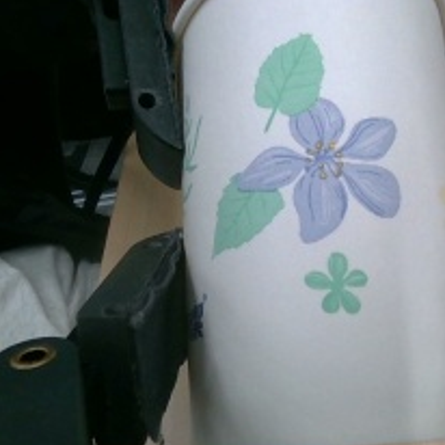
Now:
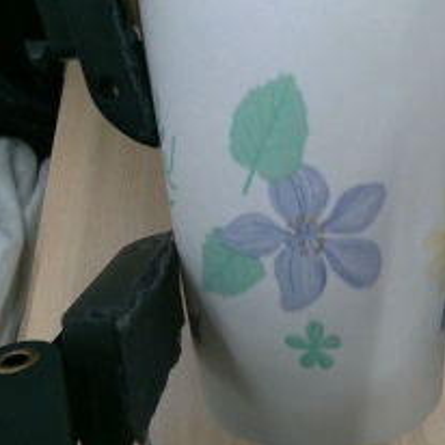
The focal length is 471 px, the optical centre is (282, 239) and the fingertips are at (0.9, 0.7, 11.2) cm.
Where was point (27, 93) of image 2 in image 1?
[71, 209]
